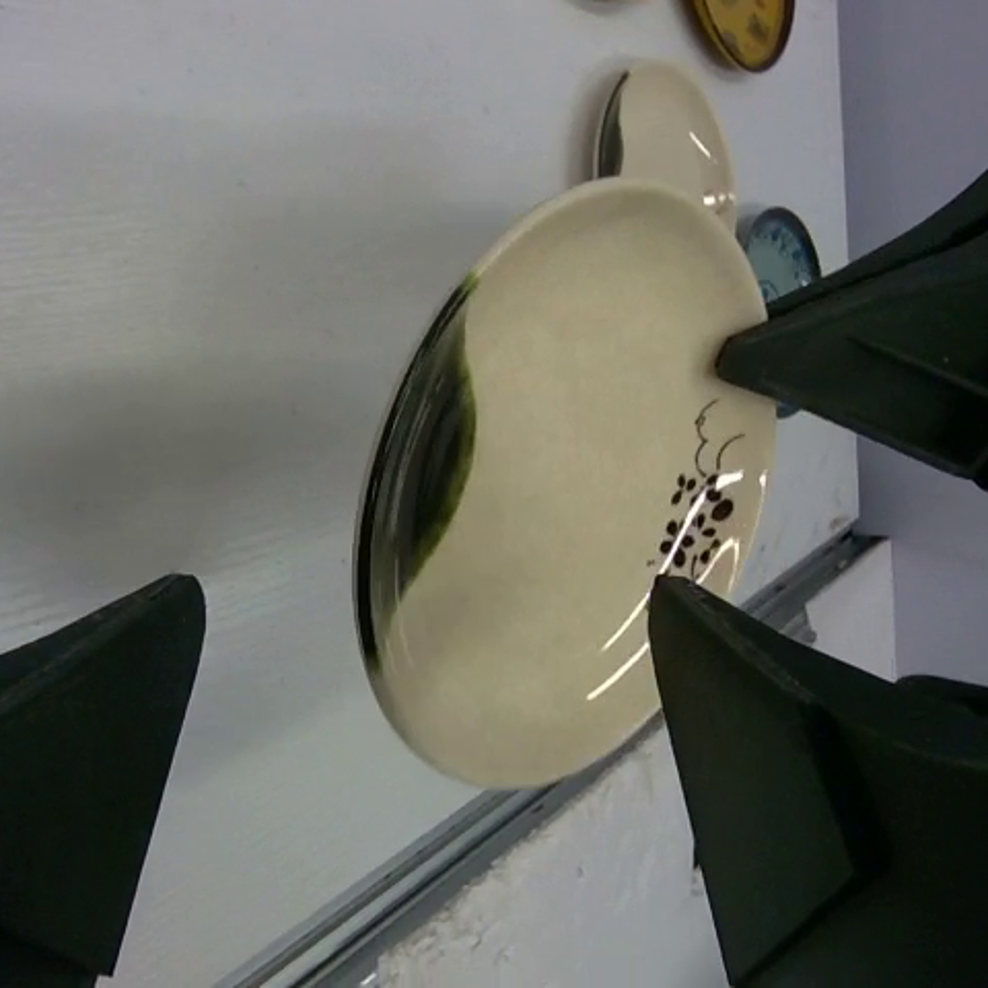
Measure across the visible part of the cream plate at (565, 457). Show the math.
Real size ≈ 14.2 cm
Edge pixels: (436, 765), (697, 205)
Size in pixels = √((697 - 436)² + (765 - 205)²) = 618 px
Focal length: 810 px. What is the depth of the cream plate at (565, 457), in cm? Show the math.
Distance = focal length · real size / size in pixels = 810 · 14.2 / 618 = 18.6 cm
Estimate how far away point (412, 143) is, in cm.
35.0
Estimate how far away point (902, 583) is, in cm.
78.5
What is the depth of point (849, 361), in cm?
22.2
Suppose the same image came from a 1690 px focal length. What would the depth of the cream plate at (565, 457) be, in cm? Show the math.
Distance = focal length · real size / size in pixels = 1690 · 14.2 / 618 = 38.8 cm
